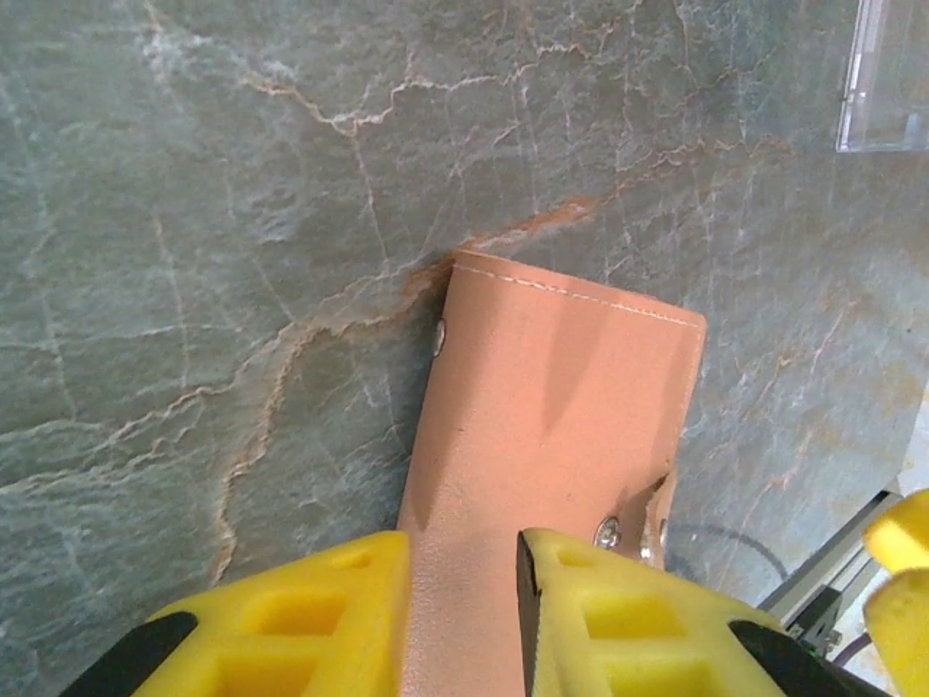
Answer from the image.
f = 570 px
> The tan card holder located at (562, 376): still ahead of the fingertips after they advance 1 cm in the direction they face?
Yes.
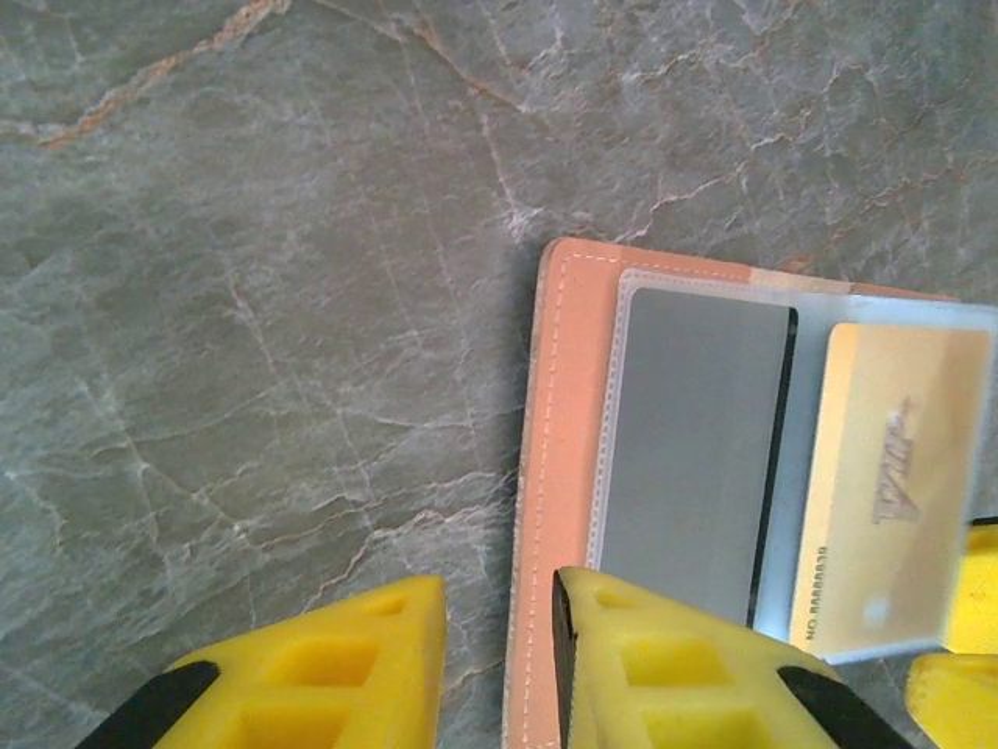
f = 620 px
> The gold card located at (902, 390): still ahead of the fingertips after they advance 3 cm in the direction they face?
Yes.
